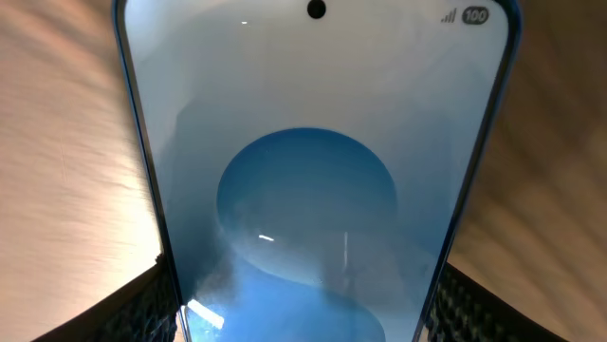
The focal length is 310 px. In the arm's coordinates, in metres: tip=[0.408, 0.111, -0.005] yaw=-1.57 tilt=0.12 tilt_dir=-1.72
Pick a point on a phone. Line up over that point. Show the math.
Phone: at (315, 104)
Where the gripper would land: (302, 280)
Gap right in the image ~ 0.001 m
Gap up in the image ~ 0.057 m
Image right, in the arm's axes = (cos(yaw), sin(yaw)) = (cos(-1.57), sin(-1.57)) = (0.001, -1.000)
Image up, in the arm's axes = (-sin(yaw), cos(yaw)) = (1.000, 0.001)
Move = gap right * image right + gap up * image up = 0.001 * (0.001, -1.000) + 0.057 * (1.000, 0.001) = (0.057, -0.001) m
New position = tip + move = (0.408, 0.111) + (0.057, -0.001) = (0.465, 0.110) m
Length of the move = sqrt(0.057**2 + (-0.001)**2) = 0.057 m
Lined up before moving (within 0.02 m)? 0.057 >= 0.02, so no
